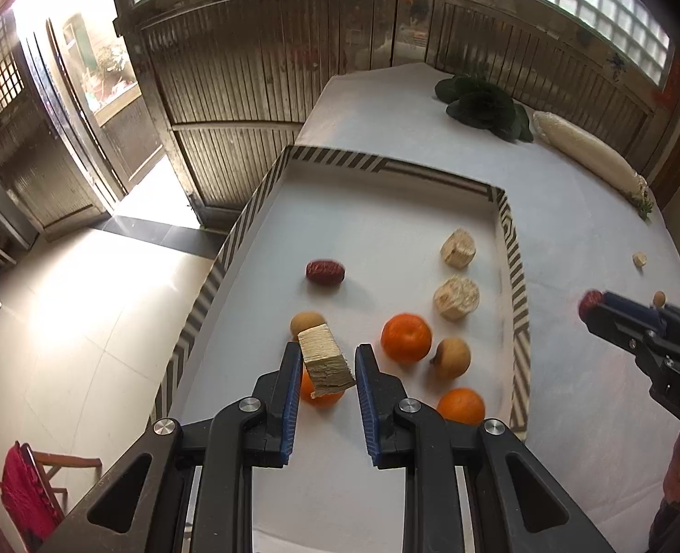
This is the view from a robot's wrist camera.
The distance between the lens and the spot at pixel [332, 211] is 26 centimetres.
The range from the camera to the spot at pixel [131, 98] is 114 centimetres.
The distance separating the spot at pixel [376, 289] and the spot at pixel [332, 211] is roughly 9 centimetres.
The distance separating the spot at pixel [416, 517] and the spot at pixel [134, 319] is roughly 135 centimetres.
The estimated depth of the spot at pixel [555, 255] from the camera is 25 centimetres.
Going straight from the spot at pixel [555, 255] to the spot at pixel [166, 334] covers 124 centimetres.
